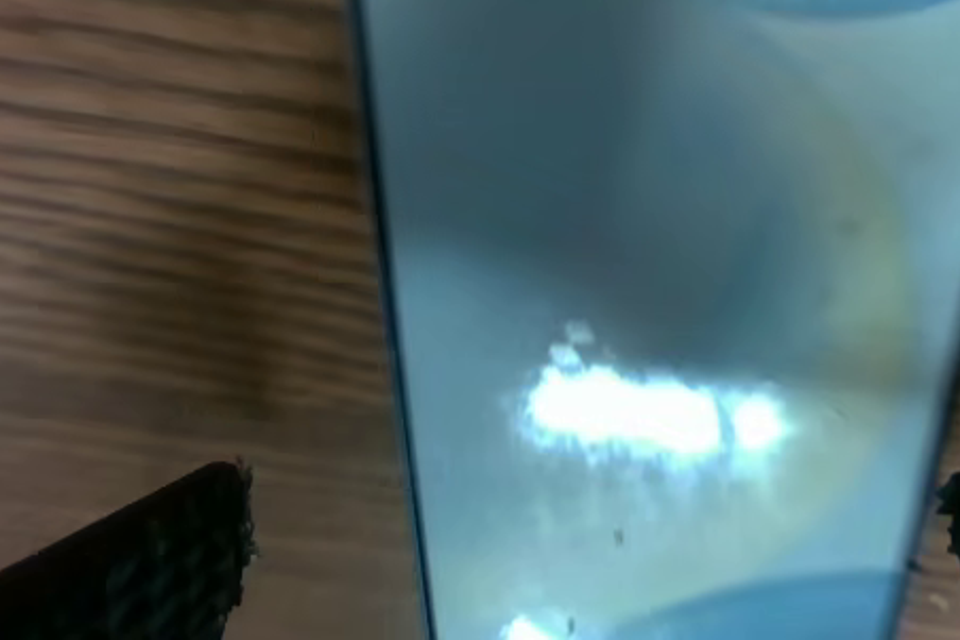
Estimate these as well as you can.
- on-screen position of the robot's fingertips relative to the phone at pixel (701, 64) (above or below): Below.
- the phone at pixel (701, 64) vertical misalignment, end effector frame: Up 5.7 centimetres.
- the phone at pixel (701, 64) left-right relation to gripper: Right.
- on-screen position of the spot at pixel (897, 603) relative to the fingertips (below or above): Below.
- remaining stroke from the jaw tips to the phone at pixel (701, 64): 1.2 centimetres.
